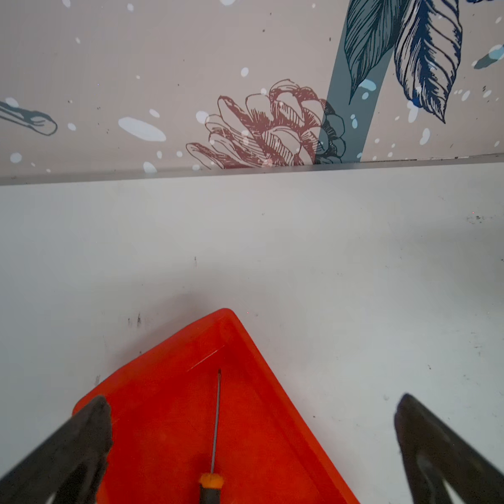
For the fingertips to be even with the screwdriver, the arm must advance 5.2 cm.
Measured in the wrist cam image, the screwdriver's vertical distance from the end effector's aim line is 14.9 cm down.
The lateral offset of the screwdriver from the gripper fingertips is 2.7 cm left.
